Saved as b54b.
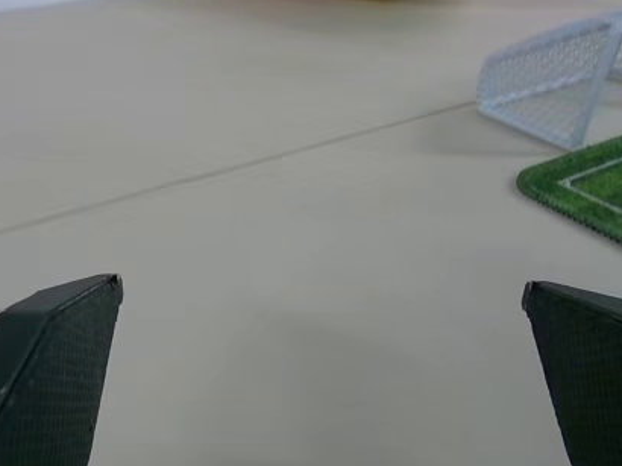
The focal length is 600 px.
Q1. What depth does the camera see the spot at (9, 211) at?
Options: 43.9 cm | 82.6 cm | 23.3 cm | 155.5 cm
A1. 23.3 cm

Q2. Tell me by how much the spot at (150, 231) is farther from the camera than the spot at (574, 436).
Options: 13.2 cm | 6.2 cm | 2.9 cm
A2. 13.2 cm

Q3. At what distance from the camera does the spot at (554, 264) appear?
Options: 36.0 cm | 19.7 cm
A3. 19.7 cm

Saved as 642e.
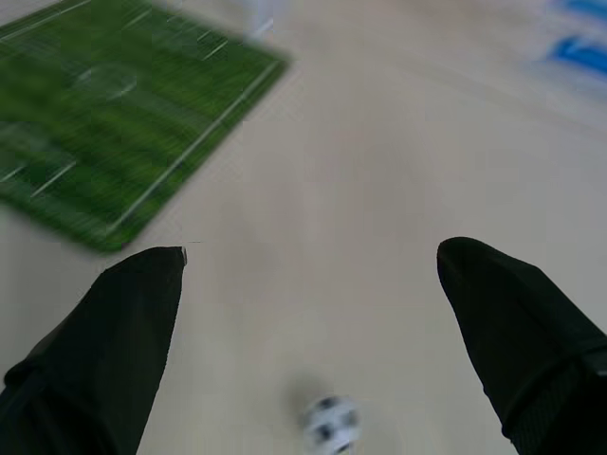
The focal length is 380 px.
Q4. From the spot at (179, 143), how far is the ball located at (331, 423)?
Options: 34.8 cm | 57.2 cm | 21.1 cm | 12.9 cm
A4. 21.1 cm

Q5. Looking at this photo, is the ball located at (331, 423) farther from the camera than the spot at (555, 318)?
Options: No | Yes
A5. Yes

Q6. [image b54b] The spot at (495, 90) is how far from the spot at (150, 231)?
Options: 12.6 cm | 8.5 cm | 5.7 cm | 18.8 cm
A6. 18.8 cm

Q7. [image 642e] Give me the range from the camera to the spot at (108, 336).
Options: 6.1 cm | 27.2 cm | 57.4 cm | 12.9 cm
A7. 6.1 cm

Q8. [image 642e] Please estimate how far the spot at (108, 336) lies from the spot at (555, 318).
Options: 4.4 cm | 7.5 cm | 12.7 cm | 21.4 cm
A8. 7.5 cm

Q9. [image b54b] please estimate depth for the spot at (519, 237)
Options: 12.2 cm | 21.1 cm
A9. 21.1 cm

